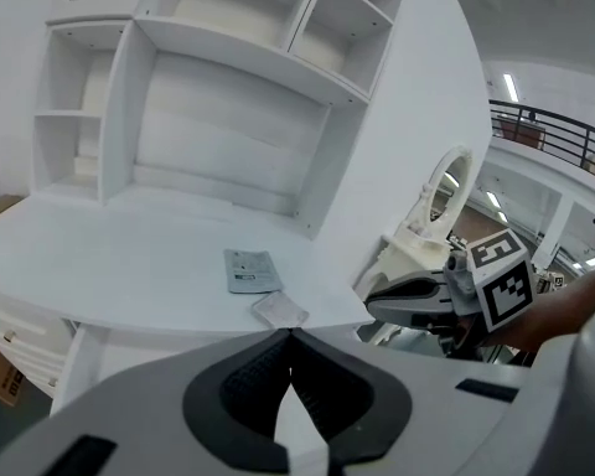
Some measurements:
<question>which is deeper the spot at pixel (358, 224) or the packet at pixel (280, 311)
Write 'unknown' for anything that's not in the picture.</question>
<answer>the spot at pixel (358, 224)</answer>
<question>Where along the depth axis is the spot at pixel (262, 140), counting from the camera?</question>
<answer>674 millimeters</answer>
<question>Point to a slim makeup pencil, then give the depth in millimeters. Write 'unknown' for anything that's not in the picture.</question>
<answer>unknown</answer>
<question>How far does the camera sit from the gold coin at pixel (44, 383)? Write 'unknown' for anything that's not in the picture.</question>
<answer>unknown</answer>
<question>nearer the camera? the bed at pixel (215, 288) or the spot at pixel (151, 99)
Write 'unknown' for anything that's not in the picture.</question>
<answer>unknown</answer>
